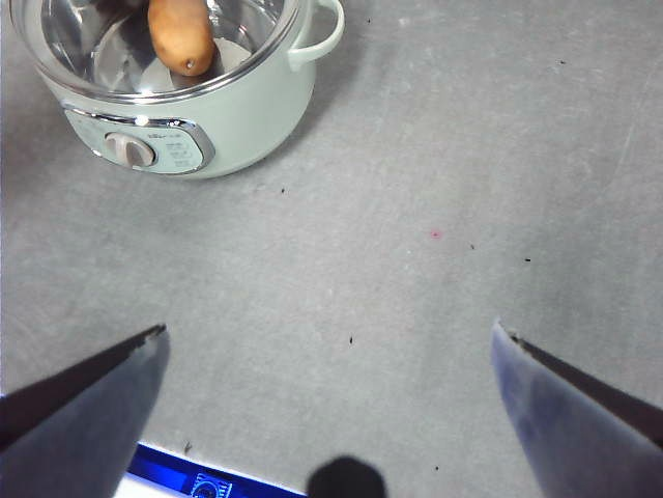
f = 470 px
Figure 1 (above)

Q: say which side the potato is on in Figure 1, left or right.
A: Left.
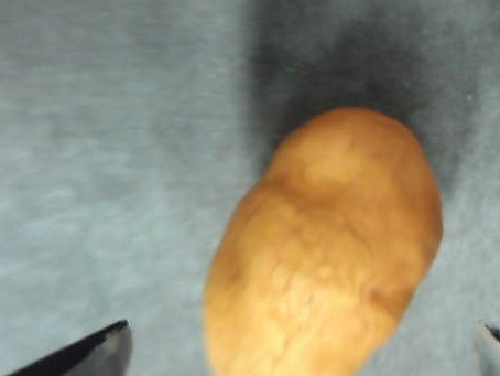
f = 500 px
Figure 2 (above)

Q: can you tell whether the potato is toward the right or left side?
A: Right.
